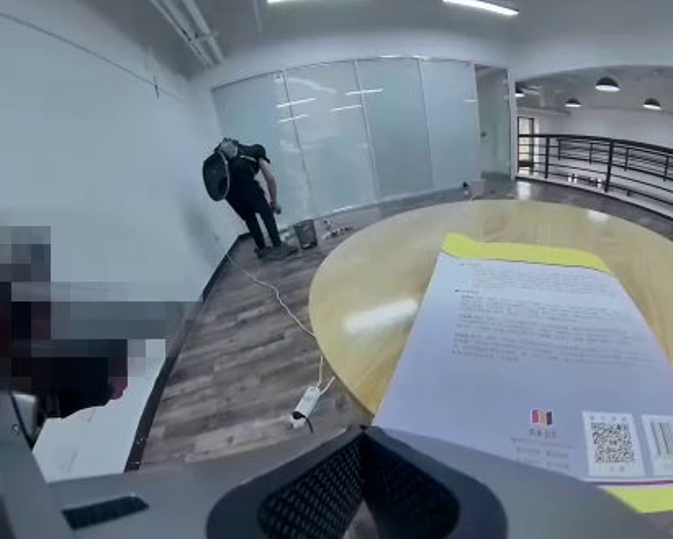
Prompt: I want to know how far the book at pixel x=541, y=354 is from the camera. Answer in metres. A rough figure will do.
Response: around 0.12 metres

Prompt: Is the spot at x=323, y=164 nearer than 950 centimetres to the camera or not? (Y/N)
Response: Y

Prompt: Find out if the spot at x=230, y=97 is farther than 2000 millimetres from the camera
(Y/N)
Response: Y

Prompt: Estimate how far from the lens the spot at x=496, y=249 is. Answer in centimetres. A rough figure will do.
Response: around 25 centimetres

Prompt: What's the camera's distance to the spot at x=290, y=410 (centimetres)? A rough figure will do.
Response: around 95 centimetres

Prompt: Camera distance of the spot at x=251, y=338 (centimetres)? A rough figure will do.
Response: around 151 centimetres

